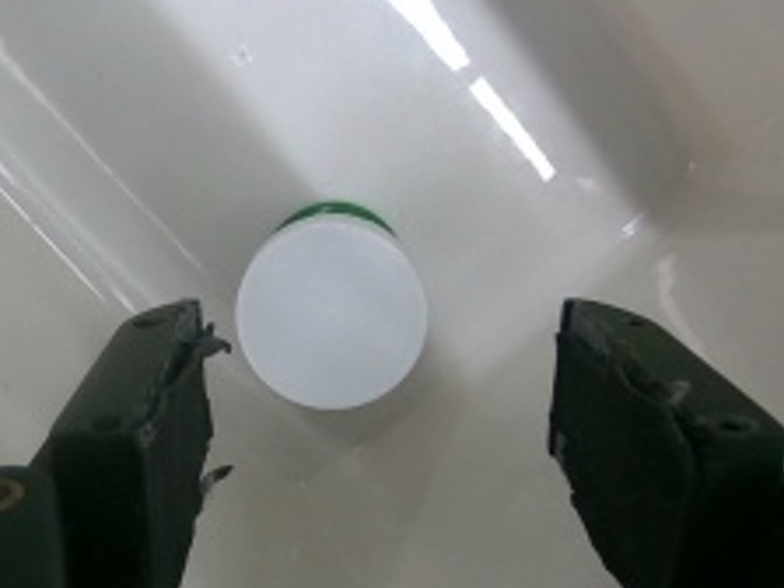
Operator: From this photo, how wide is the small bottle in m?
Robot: 0.039 meters
